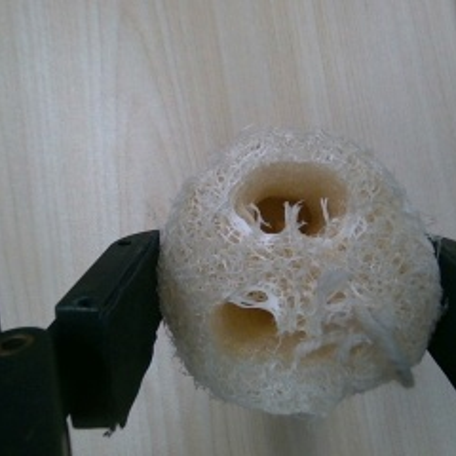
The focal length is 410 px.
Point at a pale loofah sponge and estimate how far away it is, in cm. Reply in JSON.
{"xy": [299, 276], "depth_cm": 7.8}
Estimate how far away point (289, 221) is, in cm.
8.2
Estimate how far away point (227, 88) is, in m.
0.172
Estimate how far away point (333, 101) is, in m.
0.171
